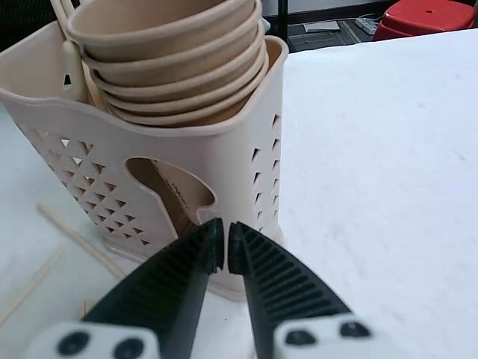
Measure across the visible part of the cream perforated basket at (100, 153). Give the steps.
Actual span ≈ 14.2 cm
Edge pixels: (27, 138), (279, 148)
Apparent span = sqrt((279 - 27)^2 + (148 - 138)^2) = 252 px
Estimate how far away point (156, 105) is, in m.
0.122
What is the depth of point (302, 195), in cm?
29.9
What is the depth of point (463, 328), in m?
0.215
